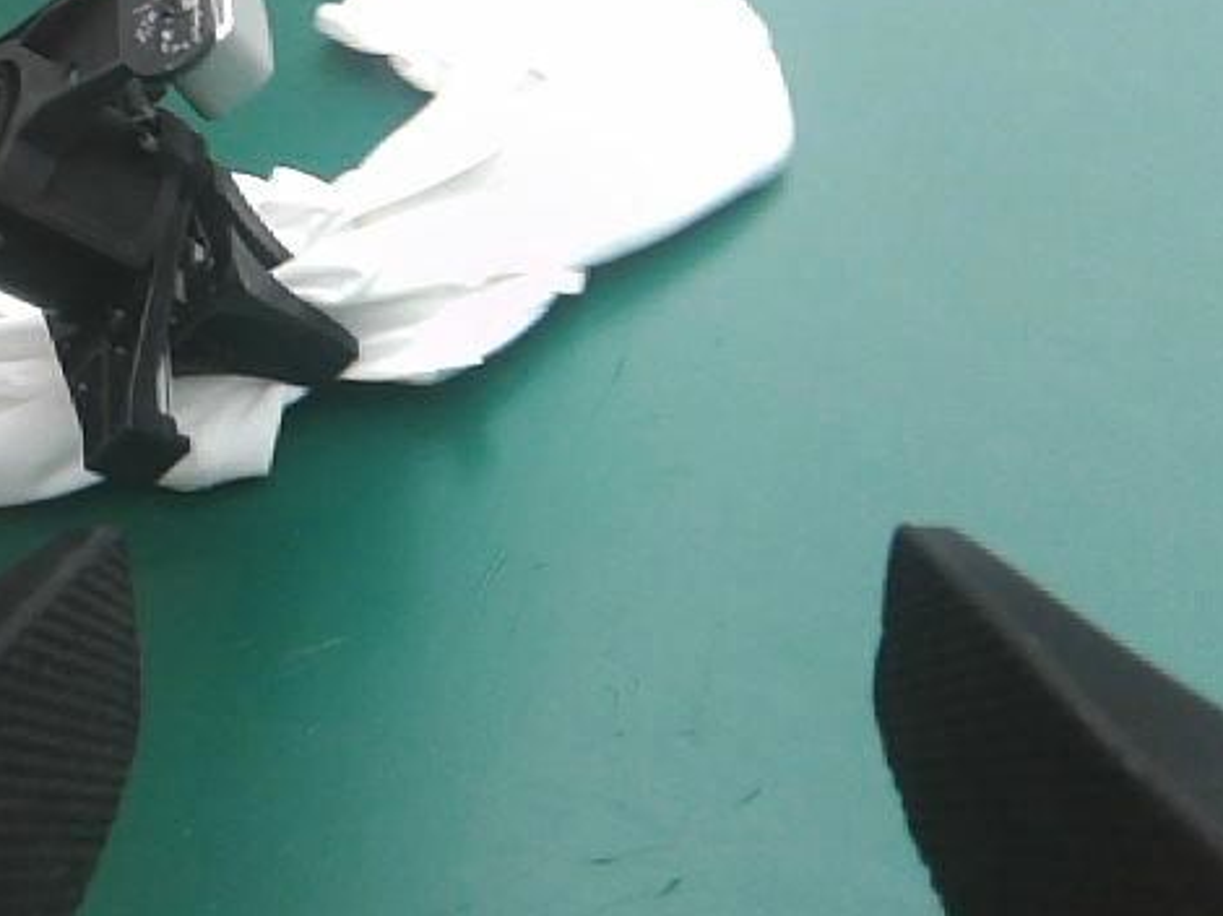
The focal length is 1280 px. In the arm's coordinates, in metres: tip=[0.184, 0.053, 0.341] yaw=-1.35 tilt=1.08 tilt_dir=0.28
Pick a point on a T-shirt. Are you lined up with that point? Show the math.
T-shirt: at (565, 105)
Where the gripper would land, going straight down: below the picture
Error right in the picture ≈ 0.004 m
Error up in the picture ≈ 0.336 m
Picture right, in the arm's axes = (cos(yaw), sin(yaw)) = (cos(-1.35), sin(-1.35)) = (0.219, -0.976)
Picture up, in the arm's axes = (-sin(yaw), cos(yaw)) = (0.976, 0.219)
Move = error right * picture right + error up * picture up = 0.004 * (0.219, -0.976) + 0.336 * (0.976, 0.219) = (0.329, 0.070) m
Target = tip + move = (0.184, 0.053) + (0.329, 0.070) = (0.513, 0.123) m
Distance to move = sqrt(0.329^2 + 0.070^2) = 0.336 m
Lined up (within 0.02 m)? 0.336 >= 0.02, so no
